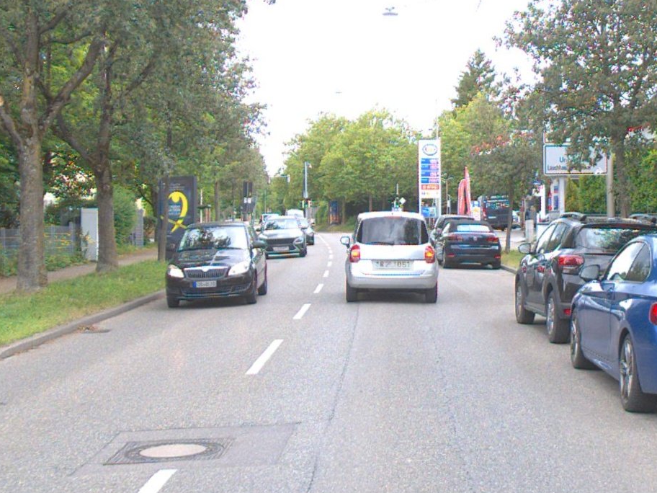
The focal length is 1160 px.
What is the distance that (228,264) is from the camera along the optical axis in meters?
21.6

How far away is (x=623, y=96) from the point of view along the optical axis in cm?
2187

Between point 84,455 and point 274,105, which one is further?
point 274,105

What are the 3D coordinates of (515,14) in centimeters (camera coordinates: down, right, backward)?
(-444, 375, -2305)

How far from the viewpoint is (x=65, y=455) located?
8118 mm

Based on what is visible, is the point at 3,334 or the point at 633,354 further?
the point at 3,334

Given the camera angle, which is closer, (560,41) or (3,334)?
(3,334)

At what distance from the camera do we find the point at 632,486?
263 inches

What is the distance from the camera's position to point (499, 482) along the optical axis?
6812 millimetres

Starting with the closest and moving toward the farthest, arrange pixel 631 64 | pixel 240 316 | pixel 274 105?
pixel 240 316 < pixel 631 64 < pixel 274 105

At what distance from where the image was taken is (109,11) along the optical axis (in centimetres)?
2023

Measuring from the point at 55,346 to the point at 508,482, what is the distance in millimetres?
10061

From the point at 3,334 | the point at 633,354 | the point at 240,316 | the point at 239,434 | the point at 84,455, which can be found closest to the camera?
the point at 84,455

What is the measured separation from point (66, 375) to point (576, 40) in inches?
500

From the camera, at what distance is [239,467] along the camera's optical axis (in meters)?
7.40

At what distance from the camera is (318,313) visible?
18.7m

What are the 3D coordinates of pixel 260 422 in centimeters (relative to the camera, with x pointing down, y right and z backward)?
(127, -51, -893)

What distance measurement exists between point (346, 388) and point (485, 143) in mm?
32154

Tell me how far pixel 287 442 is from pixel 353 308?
11287 millimetres

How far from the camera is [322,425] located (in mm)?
8653

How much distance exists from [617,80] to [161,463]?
1570 cm

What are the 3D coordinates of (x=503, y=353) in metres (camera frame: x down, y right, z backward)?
(1.15, 1.96, -12.98)

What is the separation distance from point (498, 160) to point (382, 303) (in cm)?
2370
